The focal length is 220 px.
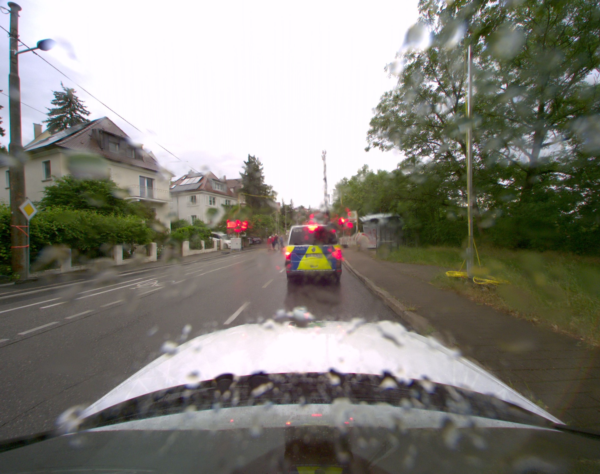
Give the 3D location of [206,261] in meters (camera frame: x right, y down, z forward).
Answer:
(-6.36, 1.64, 14.56)

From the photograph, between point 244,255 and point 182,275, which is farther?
point 244,255

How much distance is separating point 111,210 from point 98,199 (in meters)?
0.93

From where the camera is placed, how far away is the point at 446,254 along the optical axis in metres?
11.0

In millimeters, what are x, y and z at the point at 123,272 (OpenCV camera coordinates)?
(-7692, 1559, 9541)

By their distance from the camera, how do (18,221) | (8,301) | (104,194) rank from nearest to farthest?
(8,301)
(18,221)
(104,194)

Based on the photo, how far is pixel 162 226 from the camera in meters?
23.7

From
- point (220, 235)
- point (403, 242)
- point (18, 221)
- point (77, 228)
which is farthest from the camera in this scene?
point (220, 235)

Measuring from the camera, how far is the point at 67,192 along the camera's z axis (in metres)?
12.7

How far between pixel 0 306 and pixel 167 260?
34.2 ft

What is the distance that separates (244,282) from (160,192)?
21.4 meters

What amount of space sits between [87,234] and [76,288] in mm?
4814

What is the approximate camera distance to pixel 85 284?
297 inches

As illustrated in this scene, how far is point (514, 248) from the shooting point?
443 inches

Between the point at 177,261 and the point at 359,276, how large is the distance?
11.7 metres

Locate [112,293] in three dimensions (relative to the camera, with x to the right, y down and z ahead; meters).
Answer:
(-5.30, 1.57, 6.20)

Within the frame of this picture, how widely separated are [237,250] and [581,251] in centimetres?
2349

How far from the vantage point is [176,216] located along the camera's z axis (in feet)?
119

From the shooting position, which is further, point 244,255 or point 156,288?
point 244,255

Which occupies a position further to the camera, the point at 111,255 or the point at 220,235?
the point at 220,235

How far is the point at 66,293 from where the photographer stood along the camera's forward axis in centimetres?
623

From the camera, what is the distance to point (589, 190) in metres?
9.82

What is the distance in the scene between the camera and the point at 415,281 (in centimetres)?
661
